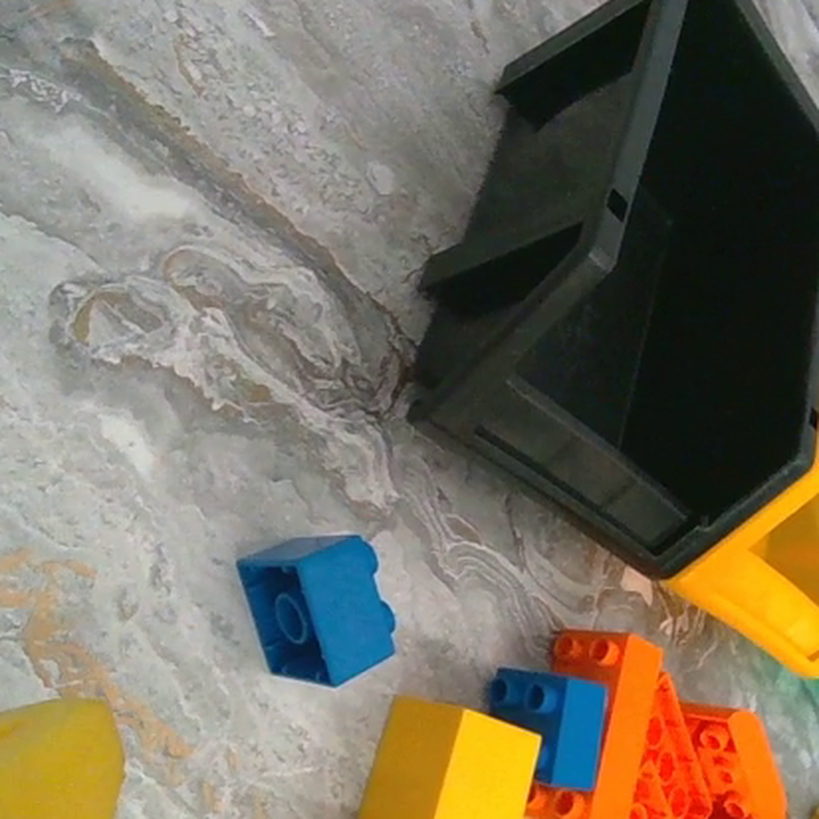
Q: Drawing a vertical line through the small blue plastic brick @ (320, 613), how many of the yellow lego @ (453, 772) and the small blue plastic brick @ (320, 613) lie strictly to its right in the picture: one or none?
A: One.
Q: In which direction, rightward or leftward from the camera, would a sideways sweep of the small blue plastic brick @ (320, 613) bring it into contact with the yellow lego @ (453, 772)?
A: Rightward.
